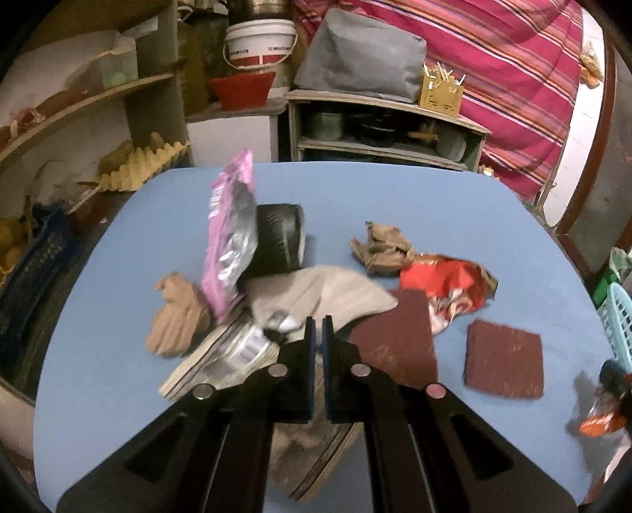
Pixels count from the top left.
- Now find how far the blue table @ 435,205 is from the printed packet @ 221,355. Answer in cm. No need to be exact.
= 31
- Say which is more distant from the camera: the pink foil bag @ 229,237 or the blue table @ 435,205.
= blue table
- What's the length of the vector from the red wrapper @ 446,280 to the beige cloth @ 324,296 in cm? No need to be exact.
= 10
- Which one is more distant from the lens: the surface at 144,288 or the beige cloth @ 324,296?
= surface at 144,288
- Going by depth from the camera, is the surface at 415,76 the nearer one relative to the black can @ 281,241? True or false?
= False
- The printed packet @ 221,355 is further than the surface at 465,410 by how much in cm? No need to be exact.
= 10
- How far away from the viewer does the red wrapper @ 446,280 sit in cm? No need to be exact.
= 17
